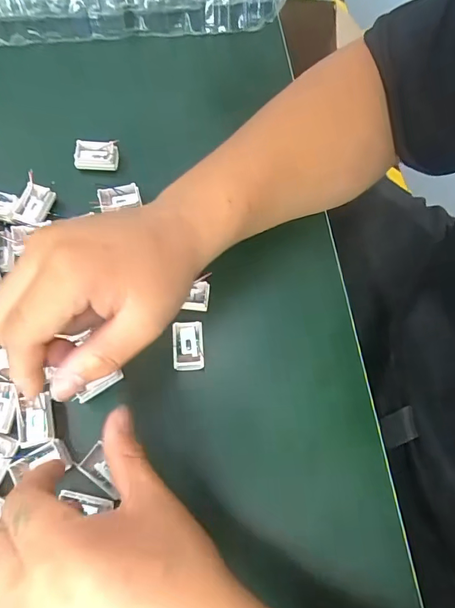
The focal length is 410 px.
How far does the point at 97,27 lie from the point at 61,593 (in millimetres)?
469

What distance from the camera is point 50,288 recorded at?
190mm

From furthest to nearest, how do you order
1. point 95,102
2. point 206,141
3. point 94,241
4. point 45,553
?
point 206,141
point 95,102
point 94,241
point 45,553

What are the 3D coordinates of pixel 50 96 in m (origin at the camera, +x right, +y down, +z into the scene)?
(-0.191, -0.223, 0.441)

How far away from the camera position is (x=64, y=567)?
159 millimetres

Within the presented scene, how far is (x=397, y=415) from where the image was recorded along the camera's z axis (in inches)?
14.06

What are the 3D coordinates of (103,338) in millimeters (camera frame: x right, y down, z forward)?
(-64, 18, 208)

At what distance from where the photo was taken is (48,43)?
0.407 m

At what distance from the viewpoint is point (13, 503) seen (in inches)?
7.41

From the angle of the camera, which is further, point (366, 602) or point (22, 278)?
point (366, 602)

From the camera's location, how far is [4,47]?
0.397 m

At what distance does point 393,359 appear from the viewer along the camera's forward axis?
14.79 inches

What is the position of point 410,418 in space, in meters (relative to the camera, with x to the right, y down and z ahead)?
(0.158, 0.099, 0.351)

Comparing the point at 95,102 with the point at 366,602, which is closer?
the point at 366,602

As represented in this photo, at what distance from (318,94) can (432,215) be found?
0.243m

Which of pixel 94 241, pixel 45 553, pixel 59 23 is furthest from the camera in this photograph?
pixel 59 23

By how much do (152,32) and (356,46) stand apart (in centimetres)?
21.8

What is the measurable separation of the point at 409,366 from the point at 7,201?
1.204ft

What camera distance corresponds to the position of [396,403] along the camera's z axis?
1.192ft

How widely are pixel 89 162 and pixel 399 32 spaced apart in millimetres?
256

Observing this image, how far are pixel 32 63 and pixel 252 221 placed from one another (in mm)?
311

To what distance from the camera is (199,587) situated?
16.7 centimetres

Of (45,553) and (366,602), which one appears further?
(366,602)
